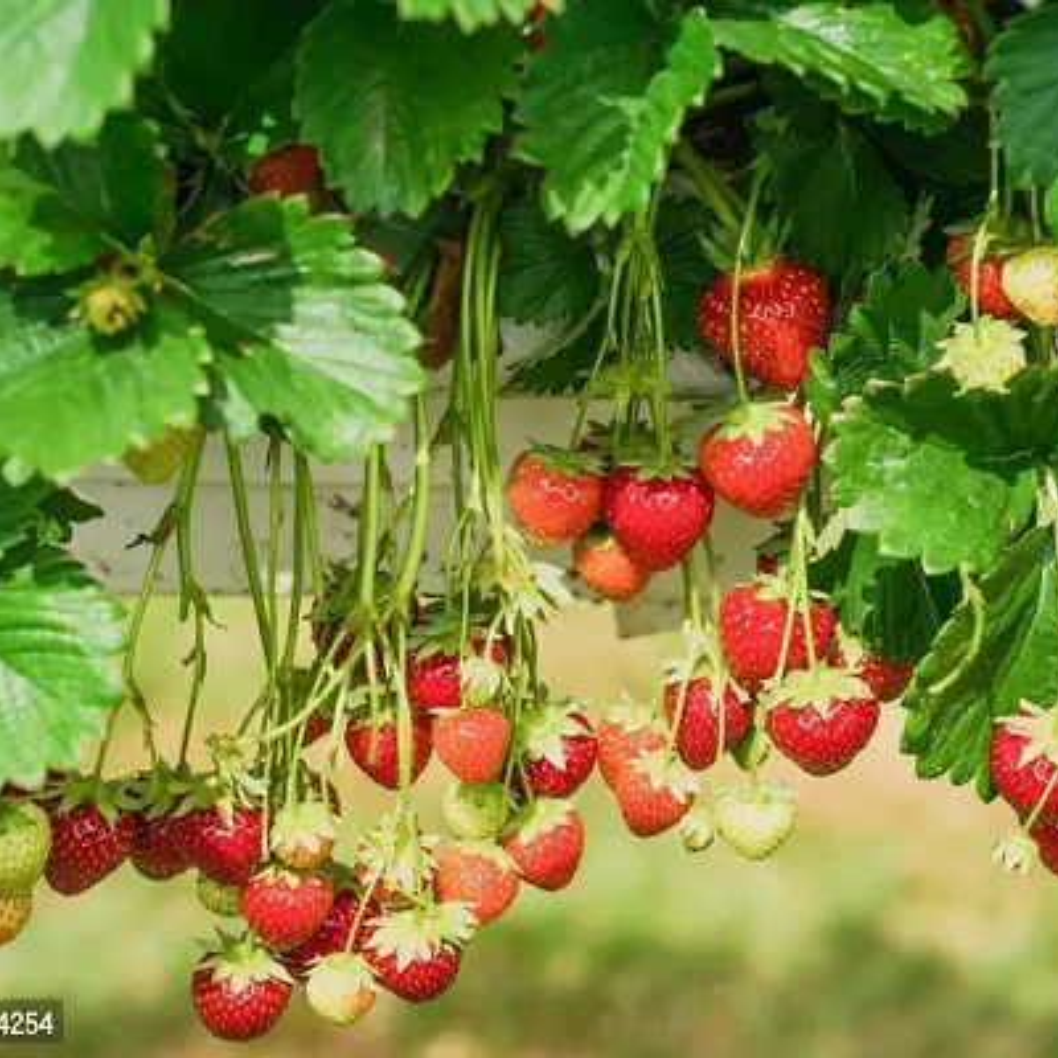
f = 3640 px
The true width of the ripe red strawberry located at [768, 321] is 3 cm.
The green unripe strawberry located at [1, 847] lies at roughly 92 cm from the camera.
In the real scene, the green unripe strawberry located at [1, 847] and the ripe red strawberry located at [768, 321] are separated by 23 cm, point to point.
